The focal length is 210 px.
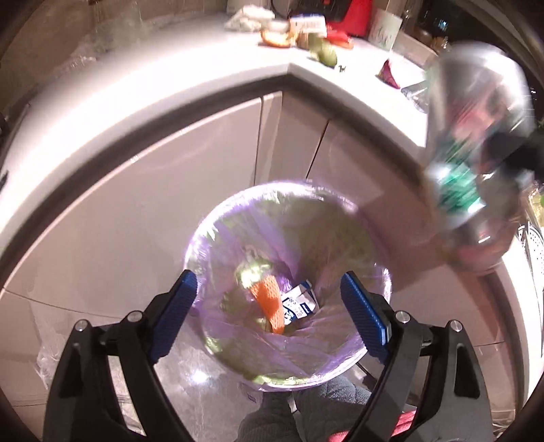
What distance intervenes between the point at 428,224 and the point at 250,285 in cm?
34.4

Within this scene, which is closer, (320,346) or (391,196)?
(391,196)

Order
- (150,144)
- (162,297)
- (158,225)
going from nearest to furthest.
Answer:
(162,297), (150,144), (158,225)

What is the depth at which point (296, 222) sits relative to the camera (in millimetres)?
318

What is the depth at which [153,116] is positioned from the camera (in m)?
0.150

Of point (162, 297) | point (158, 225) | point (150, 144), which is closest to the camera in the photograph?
point (162, 297)

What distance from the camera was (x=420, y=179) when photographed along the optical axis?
6.79 inches

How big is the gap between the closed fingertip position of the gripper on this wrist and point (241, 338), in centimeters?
16.1

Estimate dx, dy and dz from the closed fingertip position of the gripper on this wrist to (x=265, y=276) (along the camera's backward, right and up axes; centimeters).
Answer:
(-30.5, -0.5, -8.1)

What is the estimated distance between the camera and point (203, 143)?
233 mm

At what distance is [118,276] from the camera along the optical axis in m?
0.274

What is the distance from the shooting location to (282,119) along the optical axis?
292mm

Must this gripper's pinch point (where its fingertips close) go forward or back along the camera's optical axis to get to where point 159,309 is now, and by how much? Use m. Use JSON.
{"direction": "back", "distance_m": 0.058}

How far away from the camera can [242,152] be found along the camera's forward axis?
303 mm

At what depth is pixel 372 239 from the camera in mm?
269

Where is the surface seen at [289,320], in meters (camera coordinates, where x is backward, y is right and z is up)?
(-0.413, 0.046, -0.212)

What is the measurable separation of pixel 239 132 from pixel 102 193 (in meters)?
0.189

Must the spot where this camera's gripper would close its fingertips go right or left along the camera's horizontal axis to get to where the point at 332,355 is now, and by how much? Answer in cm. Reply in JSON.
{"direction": "right", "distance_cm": 8.1}

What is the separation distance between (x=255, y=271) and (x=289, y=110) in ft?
1.037

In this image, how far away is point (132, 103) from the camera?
13.6cm

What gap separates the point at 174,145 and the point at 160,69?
0.101 meters

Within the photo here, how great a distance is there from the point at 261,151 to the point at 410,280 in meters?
0.315

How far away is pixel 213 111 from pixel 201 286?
0.657 ft

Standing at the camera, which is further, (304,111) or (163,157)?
(304,111)

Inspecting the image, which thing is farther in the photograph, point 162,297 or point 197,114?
point 197,114

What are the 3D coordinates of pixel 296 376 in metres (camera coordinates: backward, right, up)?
(-0.187, 0.032, -0.175)

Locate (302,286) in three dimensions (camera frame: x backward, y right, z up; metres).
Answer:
(-0.444, 0.076, -0.143)
